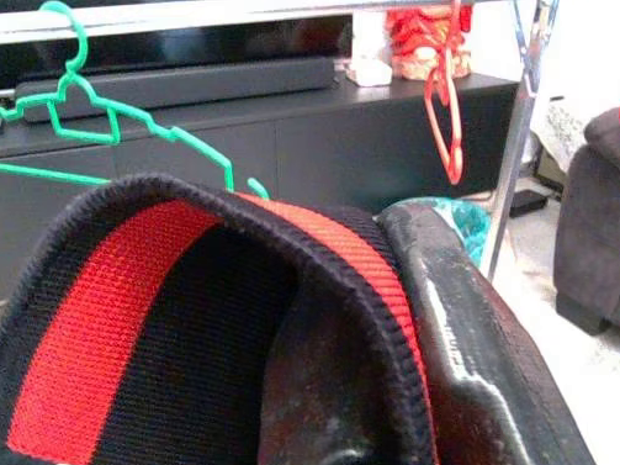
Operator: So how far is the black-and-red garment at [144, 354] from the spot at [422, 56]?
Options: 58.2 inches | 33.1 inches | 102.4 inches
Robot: 58.2 inches
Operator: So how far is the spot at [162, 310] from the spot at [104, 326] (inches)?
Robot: 0.4 inches
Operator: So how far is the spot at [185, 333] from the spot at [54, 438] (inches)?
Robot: 1.0 inches
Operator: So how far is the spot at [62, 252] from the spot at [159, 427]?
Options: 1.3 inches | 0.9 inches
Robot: 1.3 inches
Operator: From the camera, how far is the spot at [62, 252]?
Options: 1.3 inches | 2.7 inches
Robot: 2.7 inches
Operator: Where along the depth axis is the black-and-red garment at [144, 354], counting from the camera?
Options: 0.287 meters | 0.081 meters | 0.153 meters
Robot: 0.081 meters
